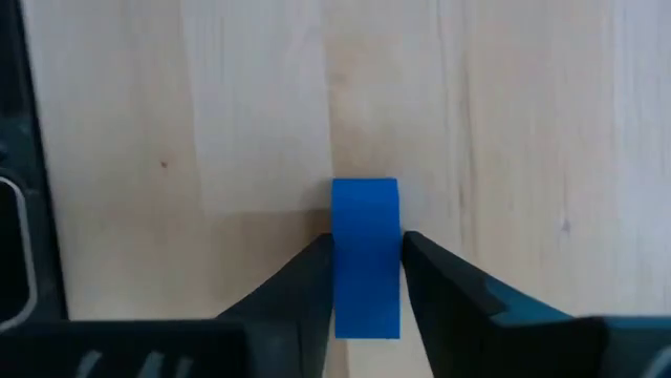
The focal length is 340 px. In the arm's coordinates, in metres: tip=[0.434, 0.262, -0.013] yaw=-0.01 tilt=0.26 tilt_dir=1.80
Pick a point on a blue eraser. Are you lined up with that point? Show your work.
Blue eraser: at (366, 252)
Where the gripper would land: (374, 247)
Offset right in the image ≈ -0.003 m
Offset up in the image ≈ 0.005 m
Image right, in the arm's axes = (cos(yaw), sin(yaw)) = (cos(-0.01), sin(-0.01)) = (1.000, -0.010)
Image up, in the arm's axes = (-sin(yaw), cos(yaw)) = (0.010, 1.000)
Move = offset right * image right + offset up * image up = -0.003 * (1.000, -0.010) + 0.005 * (0.010, 1.000) = (-0.003, 0.005) m
Goal = tip + move = (0.434, 0.262) + (-0.003, 0.005) = (0.431, 0.267) m
Distance to move = sqrt((-0.003)^2 + 0.005^2) = 0.006 m
Lined up (within 0.02 m)? 0.006 < 0.02, so yes
